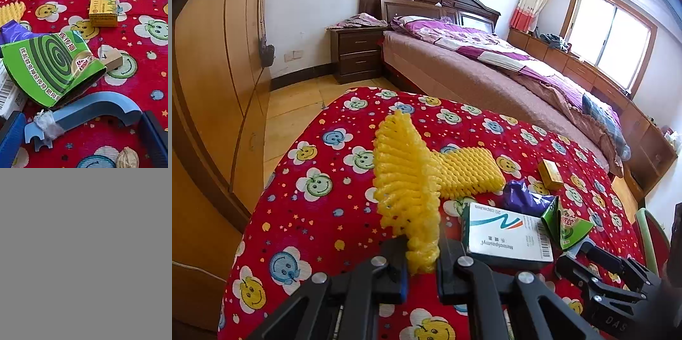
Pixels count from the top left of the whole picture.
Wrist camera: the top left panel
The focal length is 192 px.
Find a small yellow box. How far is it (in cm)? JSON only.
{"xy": [103, 8], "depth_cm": 17.6}
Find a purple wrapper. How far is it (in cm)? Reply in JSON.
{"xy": [10, 34], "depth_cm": 15.9}
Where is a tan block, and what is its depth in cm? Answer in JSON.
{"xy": [112, 61], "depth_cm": 14.6}
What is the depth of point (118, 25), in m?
0.182
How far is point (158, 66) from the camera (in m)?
0.145
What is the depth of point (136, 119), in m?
0.110
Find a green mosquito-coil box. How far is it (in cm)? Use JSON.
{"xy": [54, 62], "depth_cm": 13.3}
